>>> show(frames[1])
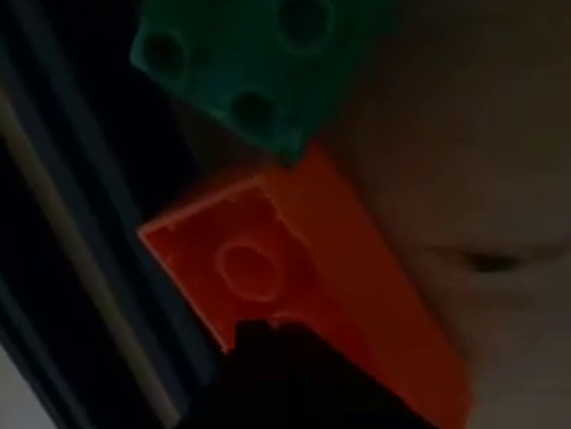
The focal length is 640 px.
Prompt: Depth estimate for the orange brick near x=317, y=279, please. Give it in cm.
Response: 11.2

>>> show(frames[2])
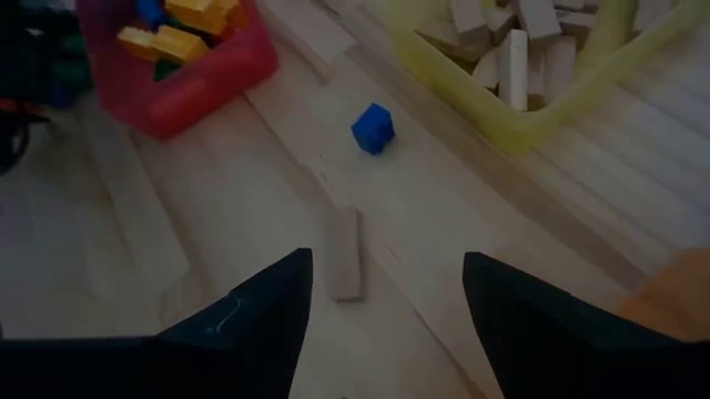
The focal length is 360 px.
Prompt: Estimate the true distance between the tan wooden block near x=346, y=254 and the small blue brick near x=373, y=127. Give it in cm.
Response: 11.0

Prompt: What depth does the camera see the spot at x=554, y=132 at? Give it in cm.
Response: 30.3

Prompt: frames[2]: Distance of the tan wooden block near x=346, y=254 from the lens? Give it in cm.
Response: 29.0

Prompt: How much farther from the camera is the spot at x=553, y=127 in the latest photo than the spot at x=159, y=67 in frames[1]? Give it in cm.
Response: 19.5

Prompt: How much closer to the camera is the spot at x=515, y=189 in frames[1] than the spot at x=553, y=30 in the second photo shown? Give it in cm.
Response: 18.5

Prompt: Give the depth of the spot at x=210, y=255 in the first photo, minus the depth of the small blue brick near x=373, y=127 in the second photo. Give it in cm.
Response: -19.4

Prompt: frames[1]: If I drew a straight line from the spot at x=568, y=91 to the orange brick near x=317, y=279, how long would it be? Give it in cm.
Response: 4.8

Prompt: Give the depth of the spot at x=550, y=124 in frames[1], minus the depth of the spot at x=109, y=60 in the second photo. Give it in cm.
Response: -32.0

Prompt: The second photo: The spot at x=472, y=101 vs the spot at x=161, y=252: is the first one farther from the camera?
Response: no

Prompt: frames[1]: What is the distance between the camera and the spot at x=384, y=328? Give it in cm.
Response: 11.2

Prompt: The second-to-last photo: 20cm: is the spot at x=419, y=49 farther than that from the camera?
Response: no

